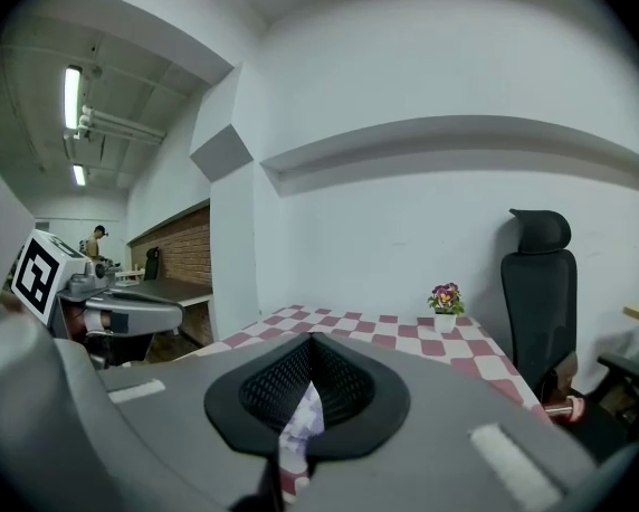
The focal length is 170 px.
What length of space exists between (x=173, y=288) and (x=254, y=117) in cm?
149.6

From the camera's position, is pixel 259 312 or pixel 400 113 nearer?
pixel 400 113

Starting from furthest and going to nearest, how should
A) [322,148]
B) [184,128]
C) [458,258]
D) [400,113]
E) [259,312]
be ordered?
1. [184,128]
2. [259,312]
3. [322,148]
4. [458,258]
5. [400,113]

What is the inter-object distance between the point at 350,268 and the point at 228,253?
0.633m

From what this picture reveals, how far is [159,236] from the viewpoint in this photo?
1863 millimetres

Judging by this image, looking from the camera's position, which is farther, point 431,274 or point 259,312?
point 259,312

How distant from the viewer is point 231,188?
798 mm

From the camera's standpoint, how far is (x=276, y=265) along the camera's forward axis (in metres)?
0.860

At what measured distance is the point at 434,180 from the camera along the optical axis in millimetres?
580

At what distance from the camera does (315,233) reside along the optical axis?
0.810 metres

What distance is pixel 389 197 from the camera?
66.1 cm

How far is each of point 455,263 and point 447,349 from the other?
13.91 inches

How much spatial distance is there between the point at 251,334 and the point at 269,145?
0.830m

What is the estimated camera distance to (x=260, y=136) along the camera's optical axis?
73.4 centimetres

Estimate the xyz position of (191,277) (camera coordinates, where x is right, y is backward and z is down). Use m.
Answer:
(-1.282, -1.430, 0.228)

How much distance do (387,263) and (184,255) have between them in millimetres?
1881

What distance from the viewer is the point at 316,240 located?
81.0 centimetres

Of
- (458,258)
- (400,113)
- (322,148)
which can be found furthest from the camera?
(322,148)

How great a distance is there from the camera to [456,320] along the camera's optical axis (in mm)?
504

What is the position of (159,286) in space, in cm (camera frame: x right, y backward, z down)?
(-154.0, -122.5, 31.1)

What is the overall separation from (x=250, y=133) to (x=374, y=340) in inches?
40.09

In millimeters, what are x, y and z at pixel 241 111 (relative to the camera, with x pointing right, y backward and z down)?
(-372, -614, -707)
